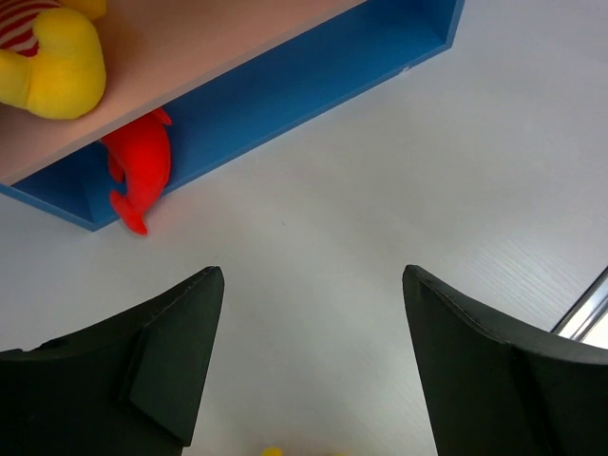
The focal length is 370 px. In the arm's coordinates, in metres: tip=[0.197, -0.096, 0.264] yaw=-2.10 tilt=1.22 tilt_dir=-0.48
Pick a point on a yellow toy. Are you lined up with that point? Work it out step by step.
Yellow toy: at (51, 57)
Going straight down, the gripper lands at: (351, 327)
Gap right in the picture ≈ -0.208 m
Gap up in the picture ≈ 0.184 m
Picture right, in the arm's axes = (cos(yaw), sin(yaw)) = (cos(-2.10), sin(-2.10)) = (-0.505, -0.863)
Picture up, in the arm's axes = (-sin(yaw), cos(yaw)) = (0.863, -0.505)
Move = gap right × picture right + gap up × picture up = -0.208 × (-0.505, -0.863) + 0.184 × (0.863, -0.505) = (0.264, 0.087) m
Goal = tip + move = (0.197, -0.096) + (0.264, 0.087) = (0.461, -0.009) m
Distance to move = √(0.264² + 0.087²) = 0.278 m
Lined up (within 0.02 m)? 0.278 ≥ 0.02, so no
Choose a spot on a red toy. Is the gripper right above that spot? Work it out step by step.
Red toy: at (138, 146)
Going straight down, the gripper lands at: (351, 327)
Gap right in the picture ≈ -0.219 m
Gap up in the picture ≈ 0.186 m
Picture right, in the arm's axes = (cos(yaw), sin(yaw)) = (cos(-2.10), sin(-2.10)) = (-0.505, -0.863)
Picture up, in the arm's axes = (-sin(yaw), cos(yaw)) = (0.863, -0.505)
Move = gap right × picture right + gap up × picture up = -0.219 × (-0.505, -0.863) + 0.186 × (0.863, -0.505) = (0.271, 0.095) m
Goal = tip + move = (0.197, -0.096) + (0.271, 0.095) = (0.468, -0.001) m
Distance to move = √(0.271² + 0.095²) = 0.287 m
Lined up (within 0.02 m)? 0.287 ≥ 0.02, so no
